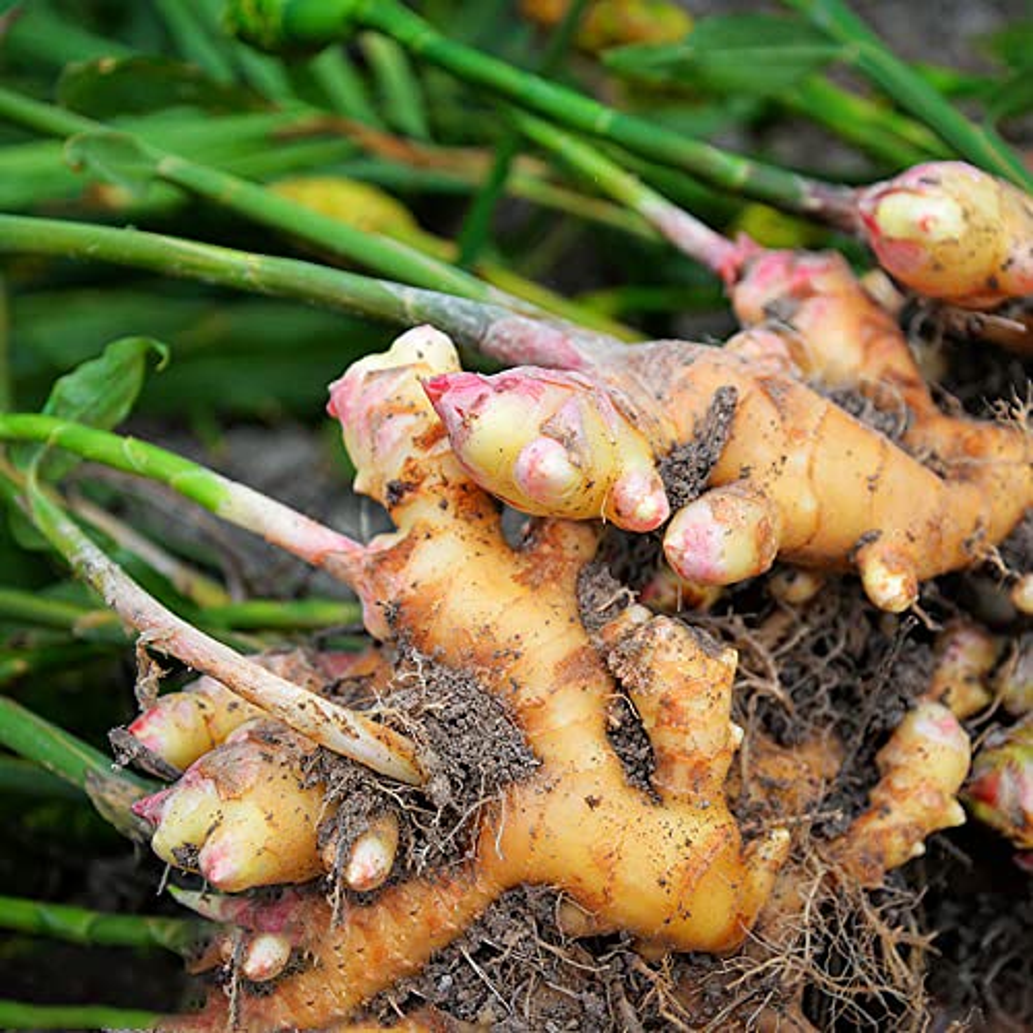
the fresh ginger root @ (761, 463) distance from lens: 44 centimetres
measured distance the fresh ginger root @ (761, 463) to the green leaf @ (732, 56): 15 centimetres
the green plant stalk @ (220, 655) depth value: 41 centimetres
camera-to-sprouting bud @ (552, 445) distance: 41 centimetres
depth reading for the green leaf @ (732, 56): 55 centimetres
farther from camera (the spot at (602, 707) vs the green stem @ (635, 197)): the green stem @ (635, 197)
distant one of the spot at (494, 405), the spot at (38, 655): the spot at (38, 655)
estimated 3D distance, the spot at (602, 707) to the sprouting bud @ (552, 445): 5 centimetres
